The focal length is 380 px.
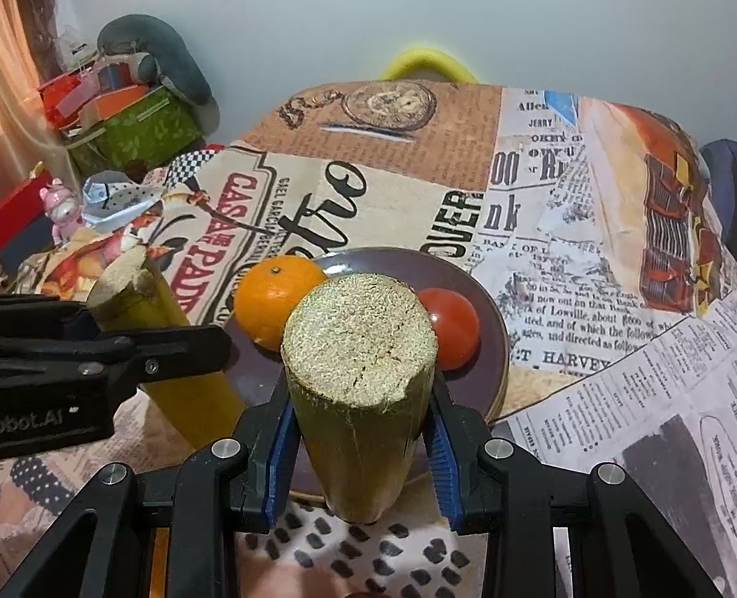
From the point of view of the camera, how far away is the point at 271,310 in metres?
0.230

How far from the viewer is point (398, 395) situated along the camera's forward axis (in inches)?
2.89

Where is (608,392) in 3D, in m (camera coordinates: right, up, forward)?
(0.150, -0.060, 0.200)

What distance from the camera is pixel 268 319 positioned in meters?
0.230

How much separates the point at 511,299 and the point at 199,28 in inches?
61.00

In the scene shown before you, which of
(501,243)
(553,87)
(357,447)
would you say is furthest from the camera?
(553,87)

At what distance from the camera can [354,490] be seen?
0.106 m

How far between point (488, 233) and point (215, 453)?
0.327 m

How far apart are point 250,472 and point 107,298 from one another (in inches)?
3.54

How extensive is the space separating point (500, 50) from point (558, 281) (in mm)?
1059

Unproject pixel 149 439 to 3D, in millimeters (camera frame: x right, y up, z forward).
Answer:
(-153, -101, 223)

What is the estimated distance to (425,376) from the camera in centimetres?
8.1

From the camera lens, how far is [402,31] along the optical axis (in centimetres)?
100.9

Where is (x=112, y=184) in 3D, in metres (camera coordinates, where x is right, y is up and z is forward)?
(-0.496, 0.219, 0.597)

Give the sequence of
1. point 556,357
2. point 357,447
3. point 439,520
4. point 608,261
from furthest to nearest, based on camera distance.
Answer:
point 608,261 → point 556,357 → point 439,520 → point 357,447

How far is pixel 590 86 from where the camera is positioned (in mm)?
938

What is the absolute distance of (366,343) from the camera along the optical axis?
8.0 cm

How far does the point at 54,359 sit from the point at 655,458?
27.9 centimetres

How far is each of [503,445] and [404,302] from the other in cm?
4.0

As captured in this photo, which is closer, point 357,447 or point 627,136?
point 357,447

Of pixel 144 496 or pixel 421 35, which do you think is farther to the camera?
pixel 421 35

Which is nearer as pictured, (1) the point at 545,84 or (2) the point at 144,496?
(2) the point at 144,496

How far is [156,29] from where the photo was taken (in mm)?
1028
